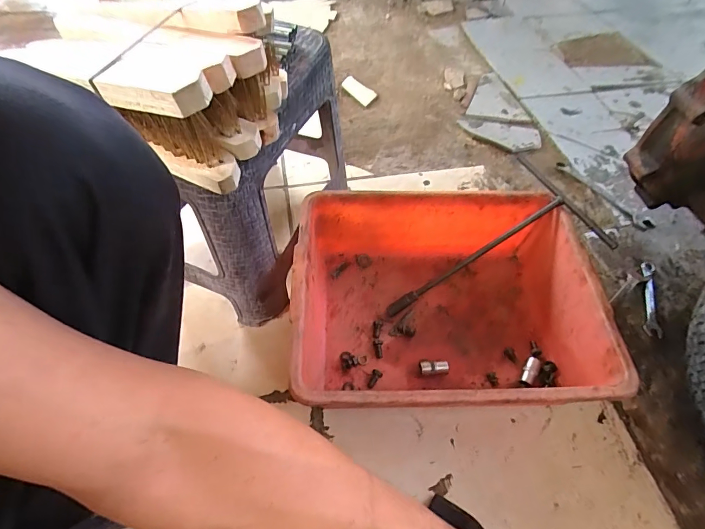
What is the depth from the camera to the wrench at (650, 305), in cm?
62.0
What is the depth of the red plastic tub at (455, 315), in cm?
55.5
